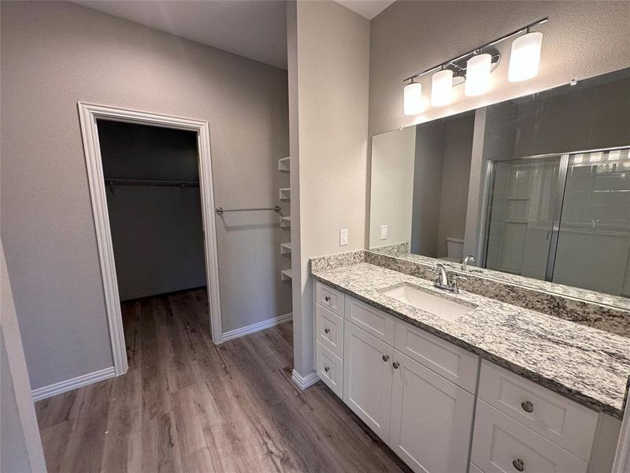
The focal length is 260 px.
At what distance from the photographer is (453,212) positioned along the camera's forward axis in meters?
1.59

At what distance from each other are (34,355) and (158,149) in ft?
8.52

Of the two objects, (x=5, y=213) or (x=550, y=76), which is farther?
(x=5, y=213)

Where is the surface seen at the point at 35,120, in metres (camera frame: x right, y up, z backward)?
(-1.73, 0.72, -1.61)

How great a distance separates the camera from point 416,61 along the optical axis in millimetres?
1623

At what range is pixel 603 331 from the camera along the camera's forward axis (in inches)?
40.0

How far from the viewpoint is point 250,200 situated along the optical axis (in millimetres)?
2494

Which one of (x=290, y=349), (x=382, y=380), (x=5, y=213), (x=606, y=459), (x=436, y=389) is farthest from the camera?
(x=290, y=349)

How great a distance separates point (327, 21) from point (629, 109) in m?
1.57

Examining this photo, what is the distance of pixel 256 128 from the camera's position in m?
2.43

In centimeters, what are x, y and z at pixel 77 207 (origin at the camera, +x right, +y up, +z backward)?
(-163, 20, -178)

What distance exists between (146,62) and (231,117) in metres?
0.67

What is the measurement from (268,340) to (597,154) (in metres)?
2.55

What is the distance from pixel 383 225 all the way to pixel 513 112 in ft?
3.28

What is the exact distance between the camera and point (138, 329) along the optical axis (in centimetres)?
271

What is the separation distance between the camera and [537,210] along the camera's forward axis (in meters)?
1.24

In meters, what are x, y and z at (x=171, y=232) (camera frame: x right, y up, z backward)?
(-2.02, 0.06, -3.65)

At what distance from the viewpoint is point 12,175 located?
1576 millimetres

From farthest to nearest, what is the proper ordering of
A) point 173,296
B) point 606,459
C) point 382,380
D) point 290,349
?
point 173,296 > point 290,349 > point 382,380 > point 606,459

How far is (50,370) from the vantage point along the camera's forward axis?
1.82m

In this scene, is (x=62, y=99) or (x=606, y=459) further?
(x=62, y=99)

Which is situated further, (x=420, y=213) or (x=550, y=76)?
(x=420, y=213)

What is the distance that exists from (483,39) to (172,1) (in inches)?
72.8
